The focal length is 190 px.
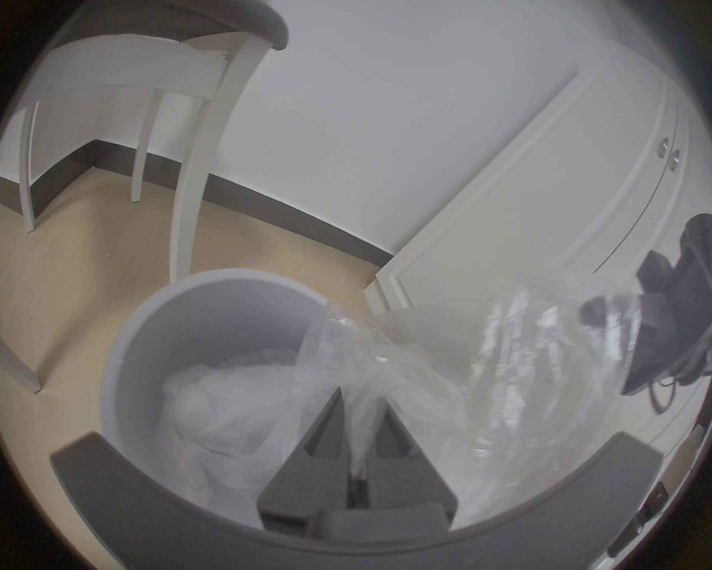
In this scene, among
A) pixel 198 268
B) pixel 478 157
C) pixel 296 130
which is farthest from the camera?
pixel 478 157

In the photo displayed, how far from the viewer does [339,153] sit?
52.1cm

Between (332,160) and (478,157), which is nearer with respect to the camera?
(332,160)

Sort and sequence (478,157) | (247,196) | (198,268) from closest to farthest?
(198,268), (247,196), (478,157)

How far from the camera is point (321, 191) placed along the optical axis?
23.94 inches

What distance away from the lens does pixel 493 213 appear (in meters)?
0.406

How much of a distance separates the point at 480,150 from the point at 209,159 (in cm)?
90.5

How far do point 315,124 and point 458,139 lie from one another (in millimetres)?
513

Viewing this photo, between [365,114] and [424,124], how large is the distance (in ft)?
0.683

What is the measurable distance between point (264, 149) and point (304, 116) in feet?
0.483

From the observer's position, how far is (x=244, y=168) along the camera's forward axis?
0.467 metres

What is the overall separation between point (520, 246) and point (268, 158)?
0.705 m

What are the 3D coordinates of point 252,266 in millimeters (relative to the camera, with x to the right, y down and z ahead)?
(-273, -52, 467)

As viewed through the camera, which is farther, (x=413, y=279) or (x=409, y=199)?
(x=409, y=199)

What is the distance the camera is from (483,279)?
0.405 m

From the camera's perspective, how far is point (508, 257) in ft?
1.200

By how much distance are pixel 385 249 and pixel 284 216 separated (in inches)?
19.50

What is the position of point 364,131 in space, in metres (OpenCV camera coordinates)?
(0.026, -0.467, 0.483)

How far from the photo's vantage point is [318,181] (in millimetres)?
577

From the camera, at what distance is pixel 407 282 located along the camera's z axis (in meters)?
0.569

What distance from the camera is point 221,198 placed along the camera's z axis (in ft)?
1.638

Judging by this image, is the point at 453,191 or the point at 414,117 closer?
the point at 414,117

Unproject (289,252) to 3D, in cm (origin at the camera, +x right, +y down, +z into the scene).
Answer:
(-21.7, -11.0, 60.6)
